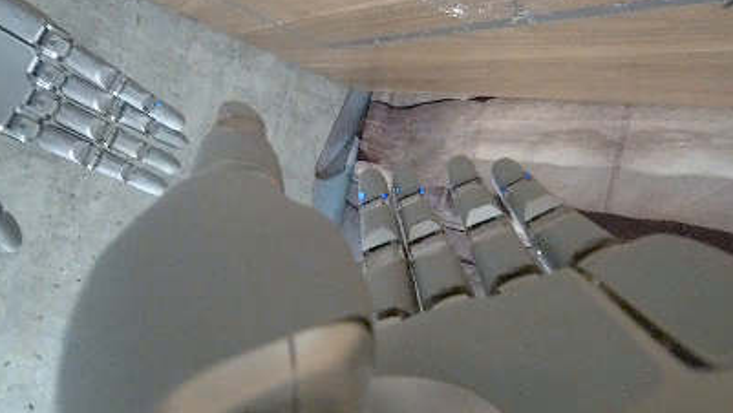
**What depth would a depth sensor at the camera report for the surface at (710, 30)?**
The camera depth at the surface at (710, 30) is 32.7 centimeters.

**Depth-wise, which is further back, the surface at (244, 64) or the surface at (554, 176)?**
In this photo, of the surface at (244, 64) and the surface at (554, 176), the more distant one is the surface at (244, 64).

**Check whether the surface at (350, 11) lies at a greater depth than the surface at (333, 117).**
no

